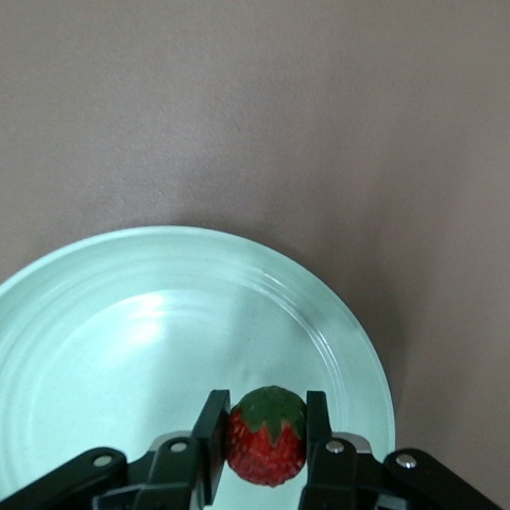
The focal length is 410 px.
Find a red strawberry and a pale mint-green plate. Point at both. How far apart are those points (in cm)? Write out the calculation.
Red strawberry: at (264, 457), depth ≈ 13.8 cm
Pale mint-green plate: at (77, 351), depth ≈ 18.3 cm
Difference in the image plane ≈ 9.1 cm
Depth difference = 18.3 - 13.8 = 4.5 cm
Distance = √(difference in the image plane² + depth difference²) = √(9.1² + 4.5²) = 10.2 cm
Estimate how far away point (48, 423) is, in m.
0.184
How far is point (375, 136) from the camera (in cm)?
19.8
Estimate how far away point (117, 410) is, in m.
0.189
